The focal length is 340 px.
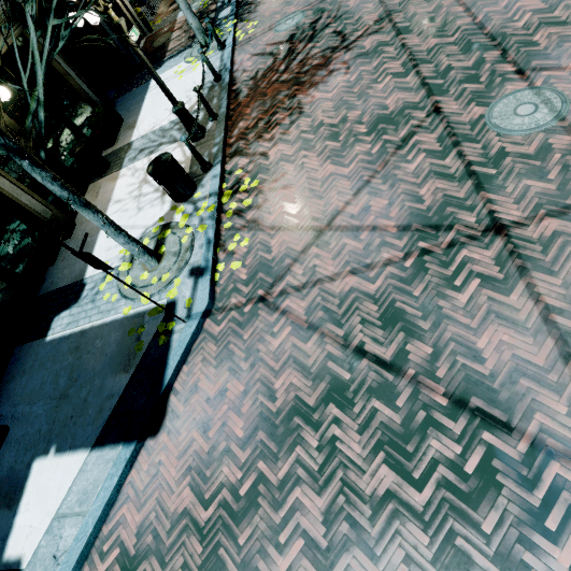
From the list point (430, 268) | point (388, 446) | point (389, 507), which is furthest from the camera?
point (430, 268)

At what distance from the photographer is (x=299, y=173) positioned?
660 centimetres

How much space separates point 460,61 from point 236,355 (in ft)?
21.5

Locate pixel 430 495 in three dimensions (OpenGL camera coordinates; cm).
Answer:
(141, -203, -325)

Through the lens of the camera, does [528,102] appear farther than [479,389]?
Yes

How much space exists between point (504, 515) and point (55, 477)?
5.86 metres

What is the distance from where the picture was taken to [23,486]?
17.6 ft

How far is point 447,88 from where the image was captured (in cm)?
604

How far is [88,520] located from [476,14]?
1080 centimetres

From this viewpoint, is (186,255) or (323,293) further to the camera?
(186,255)

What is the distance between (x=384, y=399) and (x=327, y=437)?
2.59 feet

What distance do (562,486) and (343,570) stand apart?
213cm

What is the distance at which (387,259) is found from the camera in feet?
15.7

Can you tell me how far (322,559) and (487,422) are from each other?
2.15m

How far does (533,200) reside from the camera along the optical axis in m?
4.31

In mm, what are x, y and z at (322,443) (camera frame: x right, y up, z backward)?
(427, -1826, -3928)

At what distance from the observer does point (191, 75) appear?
1113 centimetres

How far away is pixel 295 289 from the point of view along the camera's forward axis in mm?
5228

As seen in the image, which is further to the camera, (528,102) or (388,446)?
(528,102)

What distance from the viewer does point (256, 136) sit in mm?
7941

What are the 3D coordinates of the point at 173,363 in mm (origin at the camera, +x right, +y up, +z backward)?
(-1704, -1204, -5300)

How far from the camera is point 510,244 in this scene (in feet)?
13.6

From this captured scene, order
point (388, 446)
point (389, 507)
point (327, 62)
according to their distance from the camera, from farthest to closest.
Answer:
point (327, 62), point (388, 446), point (389, 507)
